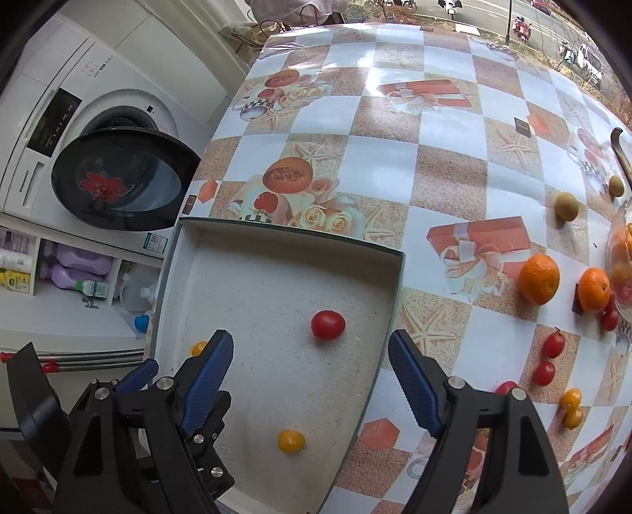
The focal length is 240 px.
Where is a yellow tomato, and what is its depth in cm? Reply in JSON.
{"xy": [290, 439], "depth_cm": 16.0}
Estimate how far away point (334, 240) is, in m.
0.169
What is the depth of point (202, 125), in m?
0.835
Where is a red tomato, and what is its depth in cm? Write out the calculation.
Position in the image: (328, 324)
Opposite edges: (311, 325), (345, 325)
Size in pixels = 345 − 311 = 34 px
Physical size ≈ 2.4 cm
Depth = focal length × physical size ÷ size in pixels = 240 × 2.4 ÷ 34 = 16.9 cm
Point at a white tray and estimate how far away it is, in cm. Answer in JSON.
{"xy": [253, 280], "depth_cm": 21.4}
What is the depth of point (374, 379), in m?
0.144
